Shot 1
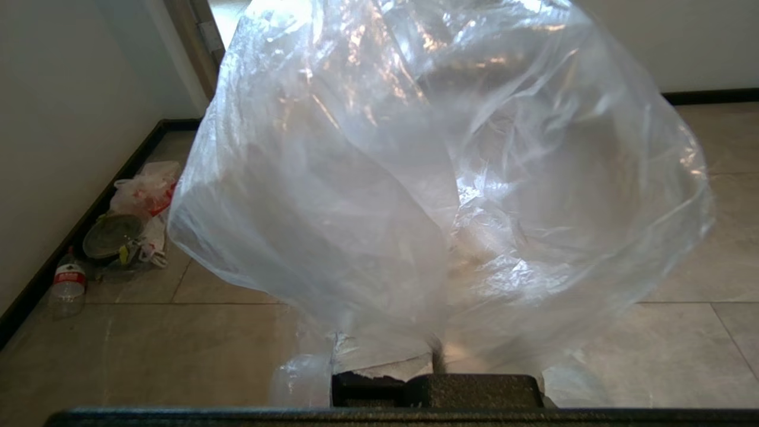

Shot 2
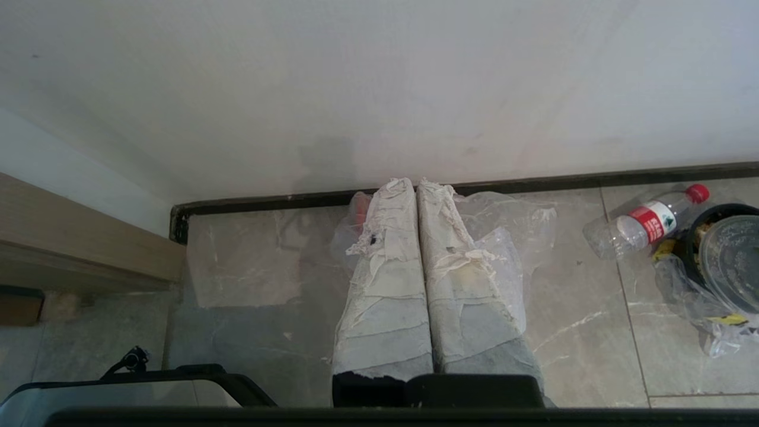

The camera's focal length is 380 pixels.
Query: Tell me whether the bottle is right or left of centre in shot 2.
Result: right
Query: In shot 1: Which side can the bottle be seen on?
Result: left
